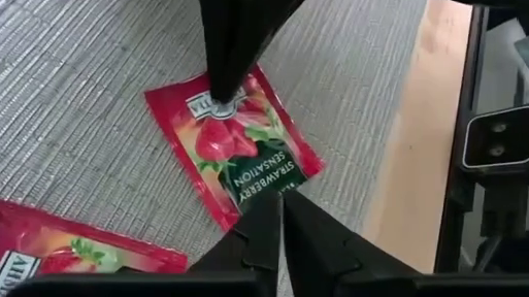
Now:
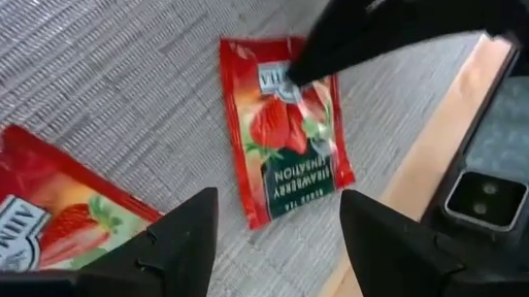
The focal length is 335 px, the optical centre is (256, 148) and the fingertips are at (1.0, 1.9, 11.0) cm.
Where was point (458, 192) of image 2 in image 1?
[470, 144]
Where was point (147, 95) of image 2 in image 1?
[99, 152]
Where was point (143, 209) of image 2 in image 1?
[121, 241]
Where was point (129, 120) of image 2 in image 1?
[90, 174]
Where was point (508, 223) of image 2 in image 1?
out of view
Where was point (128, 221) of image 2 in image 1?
[109, 252]
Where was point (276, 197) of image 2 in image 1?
[242, 200]
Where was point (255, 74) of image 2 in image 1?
[185, 108]
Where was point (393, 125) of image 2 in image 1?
[359, 106]
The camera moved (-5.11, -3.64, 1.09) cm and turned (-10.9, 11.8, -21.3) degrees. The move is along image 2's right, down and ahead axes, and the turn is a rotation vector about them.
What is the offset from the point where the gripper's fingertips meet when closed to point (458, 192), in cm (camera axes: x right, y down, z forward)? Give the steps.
Same point in image 1: (470, 144)
Lens distortion: small
Without the rotation = (470, 144) rotated by (10.9, -11.8, 21.3) degrees = (384, 143)
Shift in x = 384 - 458 = -74 px
Pixels from centre = 384 - 256 = 128 px
Depth = (focal length × move right - pixels from centre × move ahead) / shift = (335 × (-5.11) - 128 × 1.09) / (-74) = (-1711.85 - 139.52) / (-74) = -1851.37 / (-74) = 25.0 cm
Right of the camera ≈ 15.3 cm
Down from the camera ≈ 3.3 cm
Offset = (right, down, depth) - fingertips = (15.3, 3.3, 25.0) - (1.0, 1.9, 11.0) = (14.3, 1.4, 14.0) cm
Between the fingers? no
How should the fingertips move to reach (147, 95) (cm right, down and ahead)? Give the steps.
Same point in image 1: (99, 152)
Lens distortion: small
Without the rotation = (99, 152) rotated by (10.9, -11.8, 21.3) degrees = (22, 3)
Shift in x = 22 - 147 = -125 px
Pixels from centre = 22 - 256 = -234 px
Depth = (focal length × move right - pixels from centre × move ahead) / shift = (335 × (-5.11) - (-234) × 1.09) / (-125) = (-1711.85 - (-255.06)) / (-125) = -1456.79 / (-125) = 11.7 cm
Right of the camera = (x - centre x) × depth / focal length = (147 - 256) × 11.7 / 335 = -3.8 cm
Down from the camera = (y - centre y) × depth / focal length = (95 - 148) × 11.7 / 335 = -1.9 cm
Offset = (right, down, depth) - fingertips = (-3.8, -1.9, 11.7) - (1.0, 1.9, 11.0) = (-4.8, -3.8, 0.7) cm
Between the fingers? no
